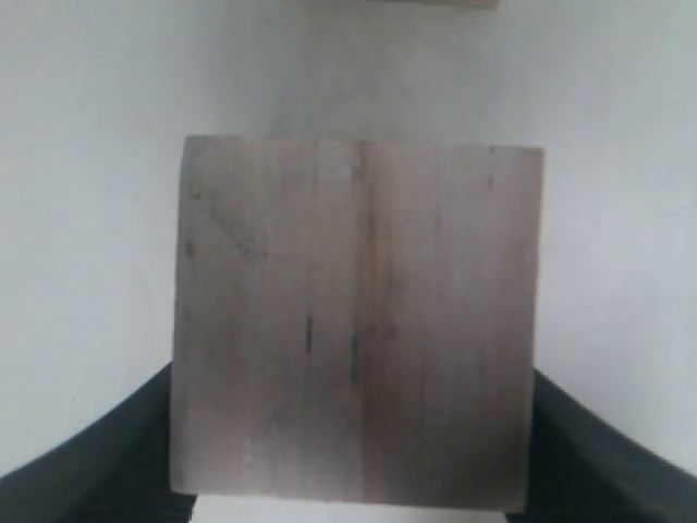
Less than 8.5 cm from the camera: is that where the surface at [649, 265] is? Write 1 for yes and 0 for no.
0
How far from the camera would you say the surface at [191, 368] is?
It's about 7.9 cm away.
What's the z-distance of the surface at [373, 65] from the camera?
It's roughly 15.0 cm from the lens.
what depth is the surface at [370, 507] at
The depth is 6.8 cm.
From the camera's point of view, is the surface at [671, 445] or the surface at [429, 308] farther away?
The surface at [671, 445] is deeper.
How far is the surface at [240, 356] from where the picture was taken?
Estimated at 7.9 cm.
